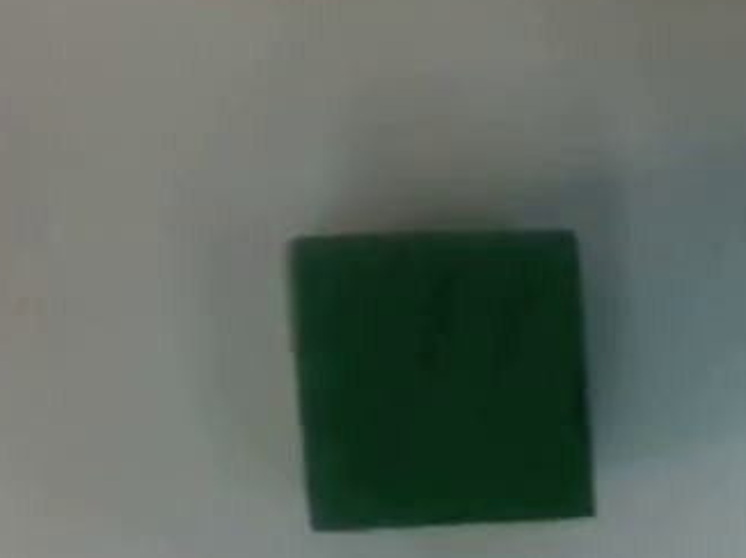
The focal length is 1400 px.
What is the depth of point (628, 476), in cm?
28.9
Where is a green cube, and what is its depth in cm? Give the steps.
Location: (440, 344)
Edge pixels: (433, 234), (450, 524)
Span in the image = √((450 − 433)² + (524 − 234)²) = 290 px
Physical span ≈ 4.9 cm
Depth = focal length × physical span ÷ span in the image = 1400 × 4.9 ÷ 290 = 23.7 cm
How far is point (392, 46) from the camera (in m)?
0.279
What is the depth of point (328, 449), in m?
0.234
